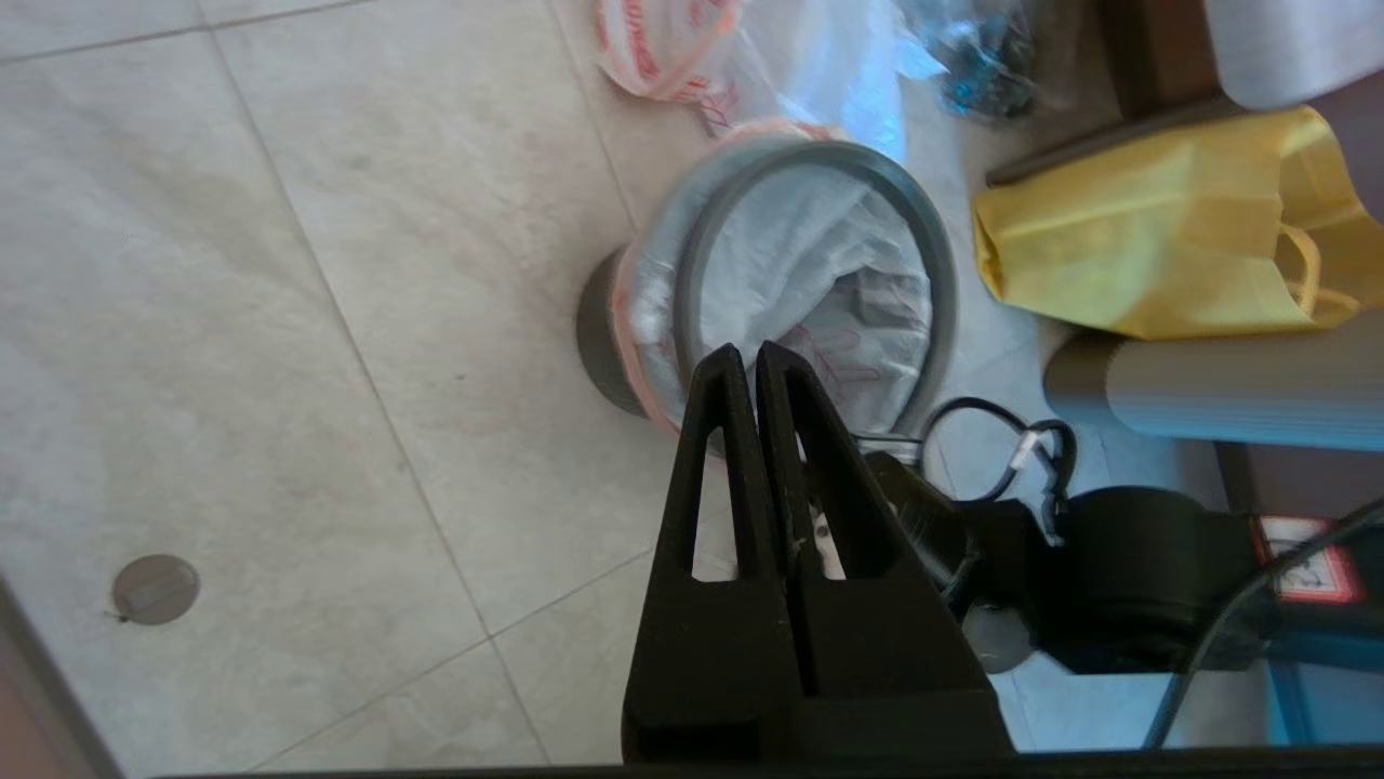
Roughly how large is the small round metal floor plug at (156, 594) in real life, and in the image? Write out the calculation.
Actual span ≈ 6.0 cm
Edge pixels: (156, 555), (156, 624)
Span in pixels = 624 − 555 = 69 px
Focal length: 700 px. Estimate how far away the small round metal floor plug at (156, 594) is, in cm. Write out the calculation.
Distance = focal length × actual span ÷ span in pixels = 700 × 6.0 ÷ 69 = 60.9 cm
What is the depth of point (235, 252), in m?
0.624
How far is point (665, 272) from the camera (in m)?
0.471
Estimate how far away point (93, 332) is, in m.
0.583
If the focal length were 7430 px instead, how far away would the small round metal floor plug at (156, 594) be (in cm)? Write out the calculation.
Distance = focal length × actual span ÷ span in pixels = 7430 × 6.0 ÷ 69 = 646.1 cm
